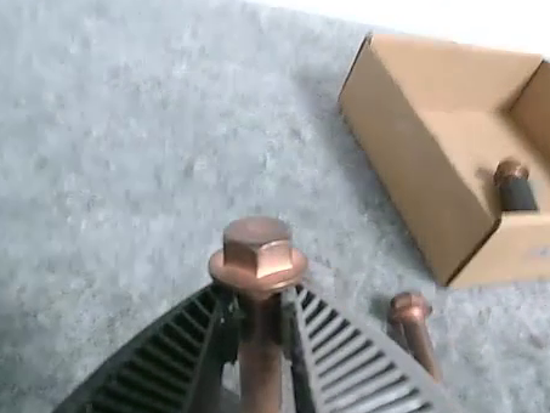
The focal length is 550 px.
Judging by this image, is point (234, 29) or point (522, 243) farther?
point (234, 29)

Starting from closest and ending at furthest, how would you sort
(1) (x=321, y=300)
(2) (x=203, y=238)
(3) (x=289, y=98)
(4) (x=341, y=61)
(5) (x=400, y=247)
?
(1) (x=321, y=300) → (2) (x=203, y=238) → (5) (x=400, y=247) → (3) (x=289, y=98) → (4) (x=341, y=61)

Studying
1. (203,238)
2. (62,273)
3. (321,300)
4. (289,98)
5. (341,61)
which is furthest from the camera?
(341,61)

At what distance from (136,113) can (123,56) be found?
5.3cm

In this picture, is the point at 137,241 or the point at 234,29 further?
the point at 234,29

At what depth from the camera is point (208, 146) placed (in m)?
0.30

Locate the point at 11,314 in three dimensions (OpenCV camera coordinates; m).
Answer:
(-0.096, 0.039, 0.201)

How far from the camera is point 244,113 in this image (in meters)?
0.33

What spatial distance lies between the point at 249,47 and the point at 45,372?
259 millimetres

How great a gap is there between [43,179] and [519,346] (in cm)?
23.4

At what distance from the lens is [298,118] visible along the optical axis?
0.34 m

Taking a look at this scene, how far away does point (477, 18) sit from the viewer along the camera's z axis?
1.586 ft

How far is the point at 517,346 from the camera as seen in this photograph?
25.9cm

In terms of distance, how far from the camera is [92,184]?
0.834 feet

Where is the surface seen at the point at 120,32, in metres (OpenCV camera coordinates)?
(-0.097, -0.110, 0.346)

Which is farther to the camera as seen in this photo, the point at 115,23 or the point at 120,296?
the point at 115,23

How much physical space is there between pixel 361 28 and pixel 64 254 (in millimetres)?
321

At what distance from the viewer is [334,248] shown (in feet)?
0.89

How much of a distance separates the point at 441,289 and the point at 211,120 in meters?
0.15

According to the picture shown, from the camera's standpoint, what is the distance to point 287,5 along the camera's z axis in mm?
442

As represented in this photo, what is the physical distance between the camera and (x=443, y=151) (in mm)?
268

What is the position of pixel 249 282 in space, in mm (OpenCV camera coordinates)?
(-5, 16, 112)

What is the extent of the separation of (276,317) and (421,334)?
0.14m
